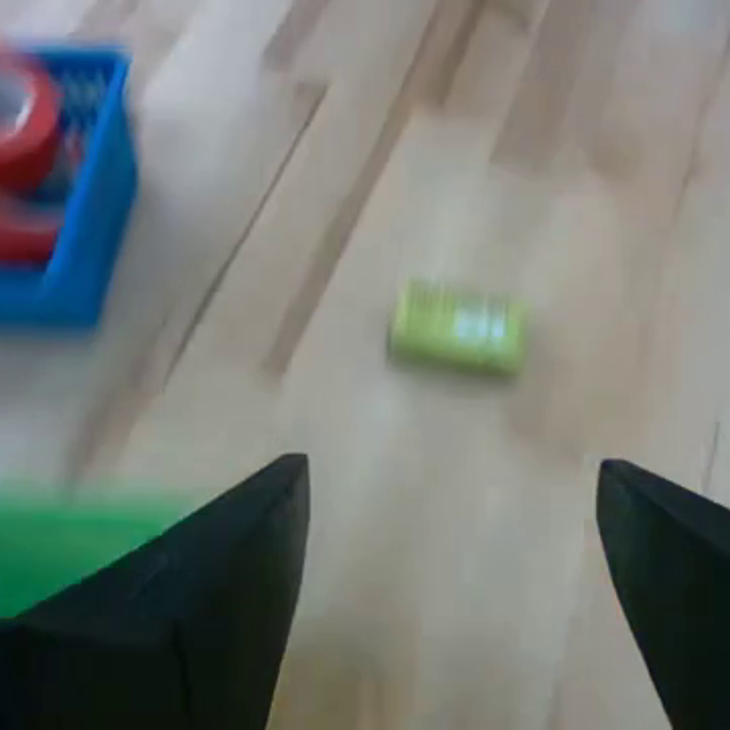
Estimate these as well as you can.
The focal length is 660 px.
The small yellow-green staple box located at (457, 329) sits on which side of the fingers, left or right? right
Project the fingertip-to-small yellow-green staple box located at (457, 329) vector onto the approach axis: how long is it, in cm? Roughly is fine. 14
